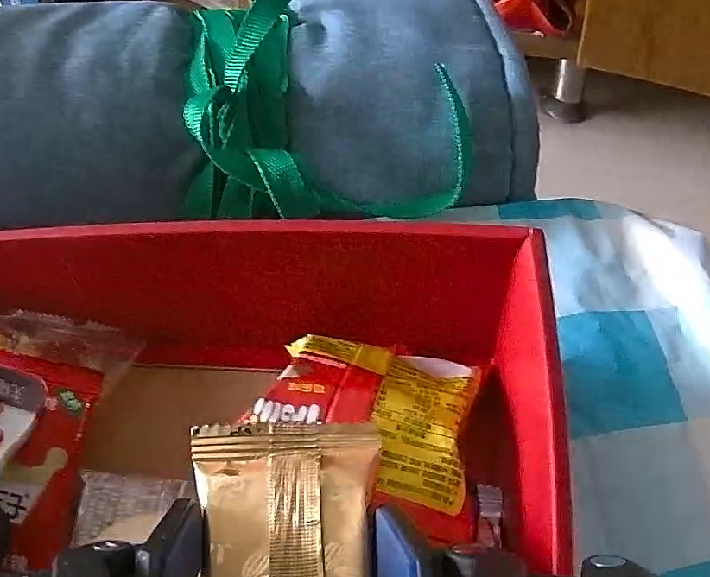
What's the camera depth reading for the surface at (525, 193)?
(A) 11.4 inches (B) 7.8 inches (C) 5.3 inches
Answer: A
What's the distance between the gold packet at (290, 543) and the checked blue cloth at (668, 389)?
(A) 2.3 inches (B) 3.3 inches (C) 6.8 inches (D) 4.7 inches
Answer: C
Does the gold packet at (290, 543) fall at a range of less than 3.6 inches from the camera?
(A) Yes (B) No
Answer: B
